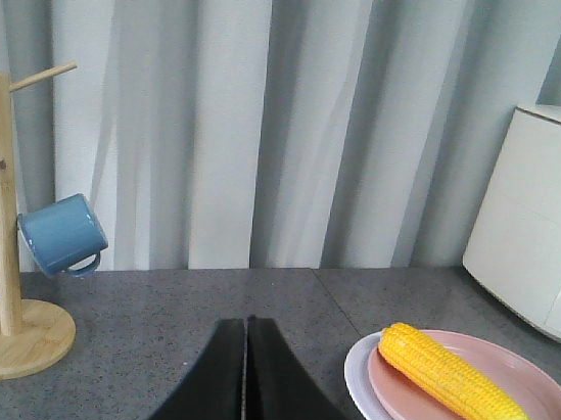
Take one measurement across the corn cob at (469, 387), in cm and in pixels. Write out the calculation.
Physical span ≈ 4.8 cm
Edges: (453, 411), (481, 372)
Apparent span = √((481 - 453)² + (411 - 372)²) = 48 px
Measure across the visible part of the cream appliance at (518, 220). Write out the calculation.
Physical span ≈ 31.0 cm
Edges: (518, 106), (518, 315)
Apparent span = 315 - 106 = 209 px
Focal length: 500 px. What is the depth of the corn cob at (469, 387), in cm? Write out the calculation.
Distance = focal length × physical span / apparent span = 500 × 4.8 / 48 = 50.0 cm
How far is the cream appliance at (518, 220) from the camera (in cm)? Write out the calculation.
Distance = focal length × physical span / apparent span = 500 × 31.0 / 209 = 74.2 cm
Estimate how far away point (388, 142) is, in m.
0.759
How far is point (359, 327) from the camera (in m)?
0.677
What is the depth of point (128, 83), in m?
0.608
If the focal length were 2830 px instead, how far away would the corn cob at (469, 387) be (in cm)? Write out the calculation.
Distance = focal length × physical span / apparent span = 2830 × 4.8 / 48 = 283.0 cm
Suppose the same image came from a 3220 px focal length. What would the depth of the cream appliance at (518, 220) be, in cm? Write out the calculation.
Distance = focal length × physical span / apparent span = 3220 × 31.0 / 209 = 477.6 cm
